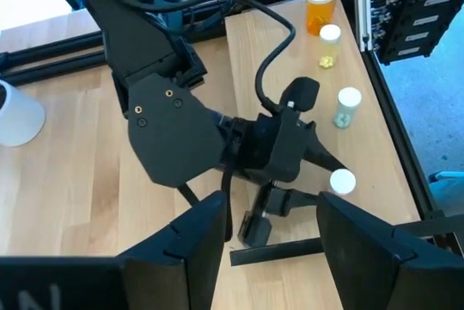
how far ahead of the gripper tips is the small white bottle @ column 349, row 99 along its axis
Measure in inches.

9.2 inches

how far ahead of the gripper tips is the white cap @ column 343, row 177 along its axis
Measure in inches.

6.9 inches

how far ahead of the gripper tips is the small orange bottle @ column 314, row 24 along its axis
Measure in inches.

14.8 inches

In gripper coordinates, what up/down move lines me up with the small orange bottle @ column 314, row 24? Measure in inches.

4.1 inches up

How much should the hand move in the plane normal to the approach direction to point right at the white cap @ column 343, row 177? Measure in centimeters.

9.1 centimeters to the right / 6.5 centimeters down

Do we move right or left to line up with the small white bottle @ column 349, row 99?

Right

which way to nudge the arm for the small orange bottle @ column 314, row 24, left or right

Right

